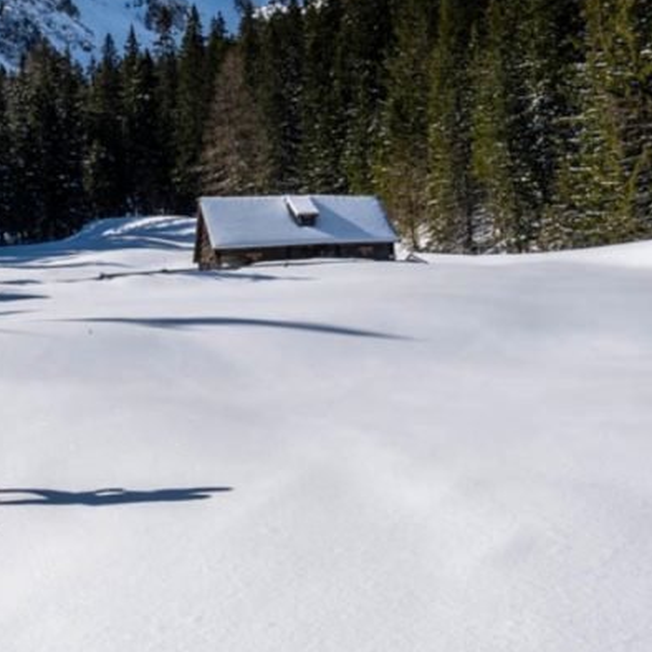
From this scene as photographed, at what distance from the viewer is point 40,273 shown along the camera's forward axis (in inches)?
1901

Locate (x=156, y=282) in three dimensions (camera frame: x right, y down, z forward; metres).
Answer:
(-6.21, -1.59, 32.12)

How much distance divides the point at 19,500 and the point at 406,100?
58412 millimetres

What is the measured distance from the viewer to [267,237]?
4521 centimetres

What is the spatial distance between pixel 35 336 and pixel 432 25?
185 ft

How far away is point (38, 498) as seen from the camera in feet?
27.2

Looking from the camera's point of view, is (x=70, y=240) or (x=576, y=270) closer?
(x=576, y=270)

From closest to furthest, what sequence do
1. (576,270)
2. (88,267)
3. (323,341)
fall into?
(323,341) → (576,270) → (88,267)

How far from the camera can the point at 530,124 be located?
2059 inches

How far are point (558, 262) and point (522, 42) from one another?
23.7 m

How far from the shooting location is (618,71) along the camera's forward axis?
44.8 metres

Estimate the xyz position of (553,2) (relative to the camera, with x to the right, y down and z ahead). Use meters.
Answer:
(13.56, -19.42, 53.72)

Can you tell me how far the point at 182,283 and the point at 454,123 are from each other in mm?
30924

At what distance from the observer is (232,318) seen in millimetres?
19635

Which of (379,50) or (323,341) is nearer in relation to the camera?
(323,341)

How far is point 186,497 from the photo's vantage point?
26.5 feet

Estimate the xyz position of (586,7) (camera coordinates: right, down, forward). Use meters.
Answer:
(14.13, -17.42, 49.18)

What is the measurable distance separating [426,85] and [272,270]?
29993mm

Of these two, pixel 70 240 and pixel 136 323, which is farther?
pixel 70 240

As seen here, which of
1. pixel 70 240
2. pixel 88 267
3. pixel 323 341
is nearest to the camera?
pixel 323 341

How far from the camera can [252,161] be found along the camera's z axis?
73674 mm

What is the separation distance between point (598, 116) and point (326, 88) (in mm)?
30255

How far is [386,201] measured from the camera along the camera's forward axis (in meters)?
63.3
